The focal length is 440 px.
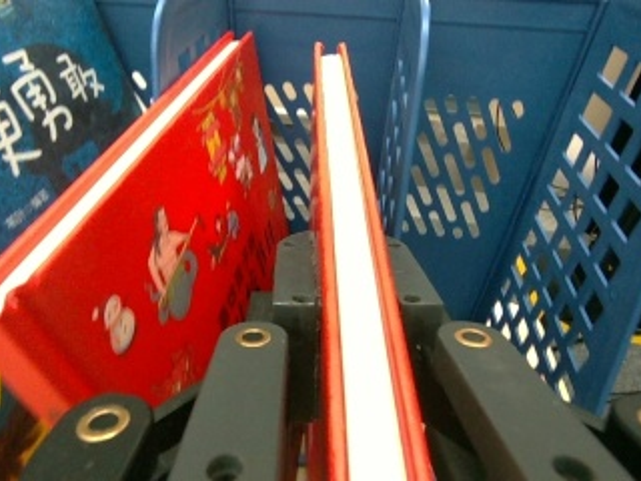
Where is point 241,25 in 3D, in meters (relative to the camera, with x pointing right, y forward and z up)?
(-0.038, 0.205, 0.102)

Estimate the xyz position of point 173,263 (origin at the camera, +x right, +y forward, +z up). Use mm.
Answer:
(-42, 123, -7)

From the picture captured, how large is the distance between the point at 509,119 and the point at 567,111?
0.025 metres

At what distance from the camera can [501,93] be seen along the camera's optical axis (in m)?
0.213

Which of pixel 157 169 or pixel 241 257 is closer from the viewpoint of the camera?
pixel 157 169

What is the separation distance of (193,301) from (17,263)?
6.2 cm

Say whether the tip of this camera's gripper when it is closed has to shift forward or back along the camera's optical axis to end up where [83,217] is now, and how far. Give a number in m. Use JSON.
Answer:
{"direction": "back", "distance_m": 0.025}

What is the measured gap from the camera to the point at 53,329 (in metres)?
0.077

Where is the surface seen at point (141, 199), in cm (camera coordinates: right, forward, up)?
(-4.5, 10.8, 1.0)

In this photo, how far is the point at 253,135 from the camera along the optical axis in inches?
7.96

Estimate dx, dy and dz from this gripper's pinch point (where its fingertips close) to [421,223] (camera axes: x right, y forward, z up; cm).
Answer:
(5.7, 15.2, 1.7)

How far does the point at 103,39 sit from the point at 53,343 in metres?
0.181

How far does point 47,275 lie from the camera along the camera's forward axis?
0.251 feet

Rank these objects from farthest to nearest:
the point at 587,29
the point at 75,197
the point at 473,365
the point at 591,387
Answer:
the point at 587,29 → the point at 591,387 → the point at 75,197 → the point at 473,365

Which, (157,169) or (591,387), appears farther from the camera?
(591,387)

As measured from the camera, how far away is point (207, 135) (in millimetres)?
150

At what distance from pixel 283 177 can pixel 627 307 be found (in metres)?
0.175

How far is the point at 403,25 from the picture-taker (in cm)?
18.7

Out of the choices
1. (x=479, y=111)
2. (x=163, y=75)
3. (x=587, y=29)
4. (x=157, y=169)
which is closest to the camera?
(x=157, y=169)

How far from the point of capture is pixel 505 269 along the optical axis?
26.3 cm

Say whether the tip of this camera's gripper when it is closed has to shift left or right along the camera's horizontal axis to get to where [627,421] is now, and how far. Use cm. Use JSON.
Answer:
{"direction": "right", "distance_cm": 3.6}

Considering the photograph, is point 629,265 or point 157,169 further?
point 629,265

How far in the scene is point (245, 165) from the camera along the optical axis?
0.190 meters

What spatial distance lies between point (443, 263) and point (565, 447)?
240 millimetres

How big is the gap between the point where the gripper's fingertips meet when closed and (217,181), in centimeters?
6.8

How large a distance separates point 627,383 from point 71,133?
4.158ft

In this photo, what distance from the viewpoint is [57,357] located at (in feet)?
0.256
